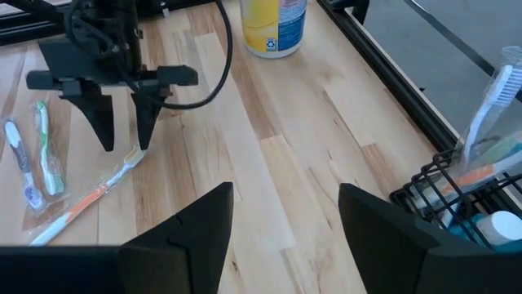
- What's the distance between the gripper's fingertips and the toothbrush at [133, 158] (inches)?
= 12
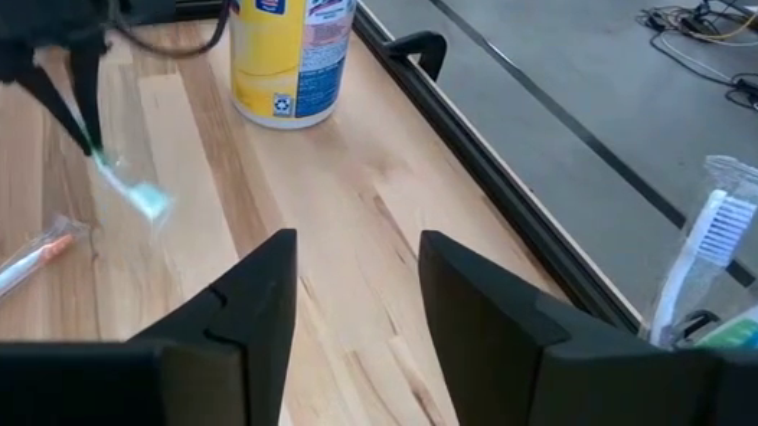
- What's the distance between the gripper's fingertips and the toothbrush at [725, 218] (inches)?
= 7
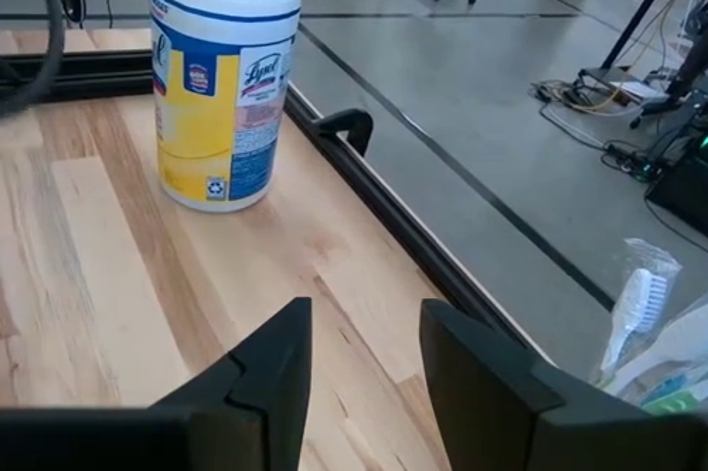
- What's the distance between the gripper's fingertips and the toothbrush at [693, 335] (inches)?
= 7
